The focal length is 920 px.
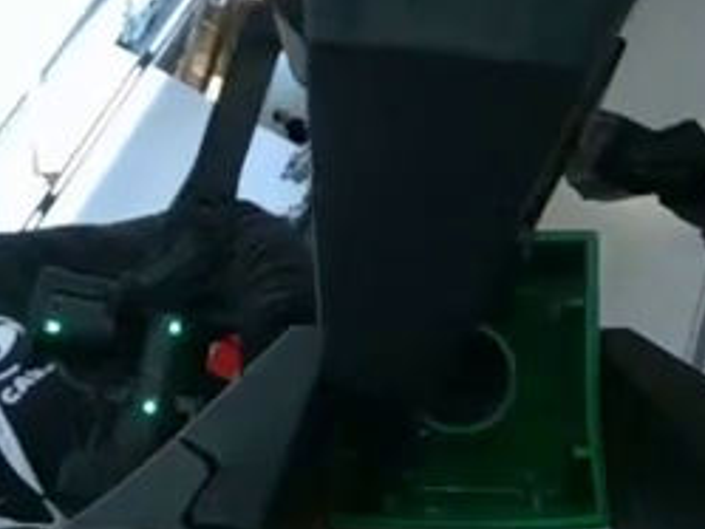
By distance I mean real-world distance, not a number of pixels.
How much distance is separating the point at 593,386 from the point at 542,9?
0.149 feet

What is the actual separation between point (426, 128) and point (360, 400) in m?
0.03

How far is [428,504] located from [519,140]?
0.04 metres

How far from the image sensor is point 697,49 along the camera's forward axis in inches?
135.28

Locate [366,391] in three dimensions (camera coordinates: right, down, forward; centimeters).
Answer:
(0.2, 1.3, 9.6)

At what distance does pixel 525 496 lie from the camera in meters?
0.10

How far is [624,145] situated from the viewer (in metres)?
0.72

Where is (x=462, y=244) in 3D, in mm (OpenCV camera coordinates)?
(10, -2, 84)

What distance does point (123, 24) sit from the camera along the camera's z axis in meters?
3.49

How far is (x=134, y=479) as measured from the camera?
0.07 metres

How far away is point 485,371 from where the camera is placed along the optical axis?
100 millimetres

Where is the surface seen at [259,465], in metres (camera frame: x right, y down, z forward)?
(-0.007, 0.015, 0.071)

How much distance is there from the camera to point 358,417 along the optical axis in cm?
9.9

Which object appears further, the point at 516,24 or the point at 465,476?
the point at 465,476

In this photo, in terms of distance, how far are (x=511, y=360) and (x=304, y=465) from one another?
0.04m

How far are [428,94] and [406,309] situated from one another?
0.02 metres

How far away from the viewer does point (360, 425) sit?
0.10 m

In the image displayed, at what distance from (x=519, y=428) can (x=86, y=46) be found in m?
3.55

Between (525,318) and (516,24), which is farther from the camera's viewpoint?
(525,318)

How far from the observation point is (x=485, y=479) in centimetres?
10.0
